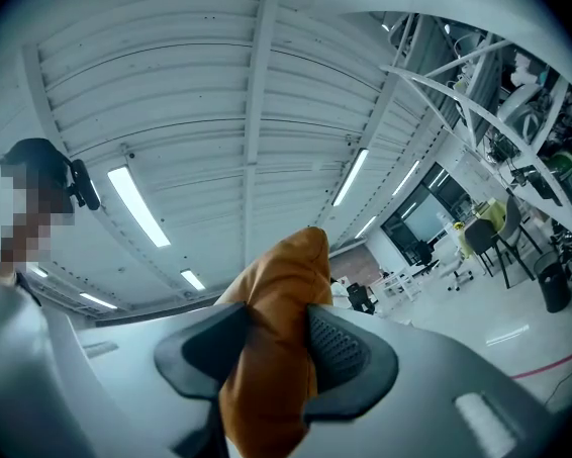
Quick one: depth of pixel (239,168)? (Unit: feet)
around 5.4 ft
Can you tell if pixel (243,250) is closer to the camera than pixel (190,112)?
no
Estimate the distance that separates pixel (161,192) and pixel (330,223). (Unit: feet)
around 13.7 ft
depth of pixel (301,221)
(Unit: feet)
around 12.0 ft
How much distance separates the camera from pixel (384,169)? (Unit: feet)
around 11.4 ft
11 ft — is pixel (161,192) closer than that to the camera?
yes
How far is pixel (330,223) from where the picture was taken? (Unit: feet)
around 14.9 ft
Quick check: how far is pixel (384,169) from pixel (301,221)? (Unit: feet)
around 8.5 ft
